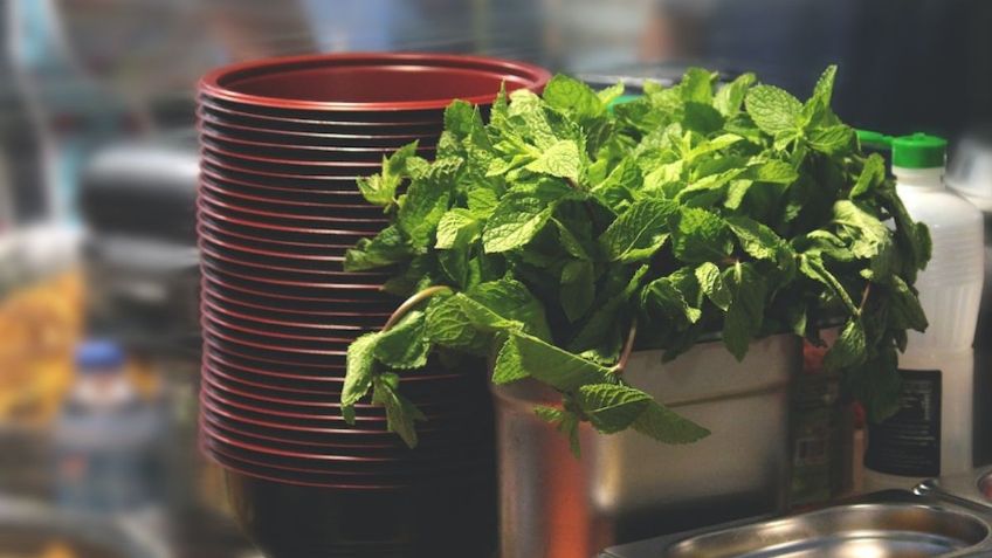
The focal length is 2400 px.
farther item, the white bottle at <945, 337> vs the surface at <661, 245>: The white bottle at <945, 337>
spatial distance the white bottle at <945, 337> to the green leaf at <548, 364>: 27cm
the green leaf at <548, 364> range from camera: 103cm
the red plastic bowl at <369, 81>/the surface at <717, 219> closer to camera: The surface at <717, 219>
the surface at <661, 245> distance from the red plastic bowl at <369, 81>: 24cm
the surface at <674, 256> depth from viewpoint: 106cm
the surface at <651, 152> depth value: 111cm
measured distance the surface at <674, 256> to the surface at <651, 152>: 7cm
